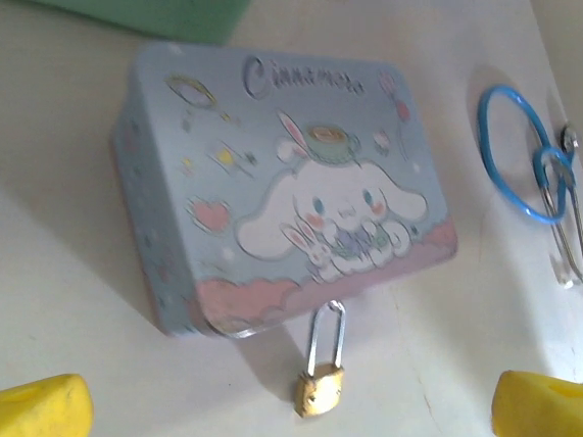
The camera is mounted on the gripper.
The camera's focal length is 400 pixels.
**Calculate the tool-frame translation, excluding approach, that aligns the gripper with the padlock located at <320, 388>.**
Go 1.9 cm to the right and 10.8 cm down.

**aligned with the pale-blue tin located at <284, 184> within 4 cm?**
yes

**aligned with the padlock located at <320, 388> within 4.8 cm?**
no

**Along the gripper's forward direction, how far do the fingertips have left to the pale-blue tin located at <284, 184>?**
11.2 cm.

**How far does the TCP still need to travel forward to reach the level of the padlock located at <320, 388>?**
The padlock located at <320, 388>: 10.8 cm.

